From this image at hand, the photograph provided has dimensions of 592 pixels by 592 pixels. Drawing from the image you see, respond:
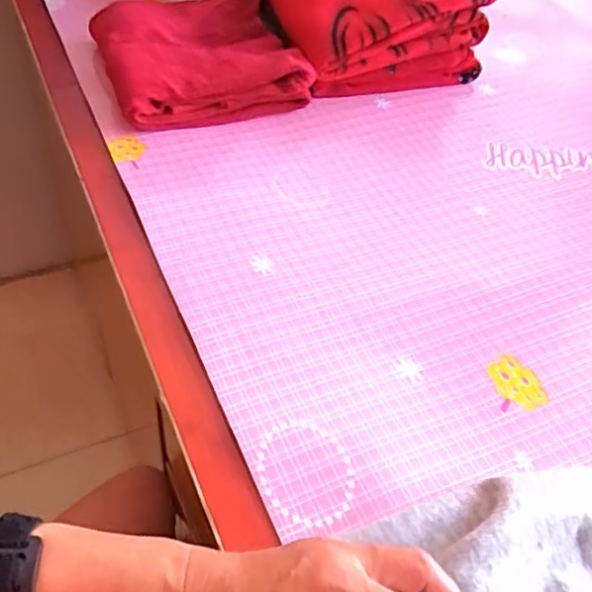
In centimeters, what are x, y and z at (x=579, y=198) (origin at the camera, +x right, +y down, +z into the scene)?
(28.4, -9.7, 62.4)

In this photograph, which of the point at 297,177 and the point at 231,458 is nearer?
the point at 231,458

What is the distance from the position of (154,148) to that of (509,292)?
1.198ft

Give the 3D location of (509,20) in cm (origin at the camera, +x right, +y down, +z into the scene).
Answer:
(28.8, -37.4, 84.4)

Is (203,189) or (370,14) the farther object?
(370,14)

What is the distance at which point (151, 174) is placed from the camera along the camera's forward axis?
58.2 cm

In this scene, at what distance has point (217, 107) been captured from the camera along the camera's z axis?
0.64 meters

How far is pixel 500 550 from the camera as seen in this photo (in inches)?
13.21

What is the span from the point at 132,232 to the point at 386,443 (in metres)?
0.28

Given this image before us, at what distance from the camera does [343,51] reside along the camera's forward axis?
66.0 cm

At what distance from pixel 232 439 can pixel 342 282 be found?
0.565 feet

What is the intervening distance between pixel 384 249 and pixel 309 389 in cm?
17.3

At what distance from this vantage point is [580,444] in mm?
440

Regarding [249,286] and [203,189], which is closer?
[249,286]

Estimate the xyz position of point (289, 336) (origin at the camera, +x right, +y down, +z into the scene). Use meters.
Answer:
(-0.005, 0.031, 0.470)

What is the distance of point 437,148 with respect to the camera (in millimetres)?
657

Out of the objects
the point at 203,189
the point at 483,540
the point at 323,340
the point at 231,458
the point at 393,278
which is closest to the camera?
the point at 483,540

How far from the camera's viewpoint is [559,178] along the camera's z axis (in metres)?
0.64

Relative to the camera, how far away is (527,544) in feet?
1.13

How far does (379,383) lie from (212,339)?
0.427 ft

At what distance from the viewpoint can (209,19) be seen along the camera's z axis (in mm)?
704

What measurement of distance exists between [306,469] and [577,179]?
1.457ft

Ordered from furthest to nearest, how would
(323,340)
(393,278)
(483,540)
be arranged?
(393,278) → (323,340) → (483,540)
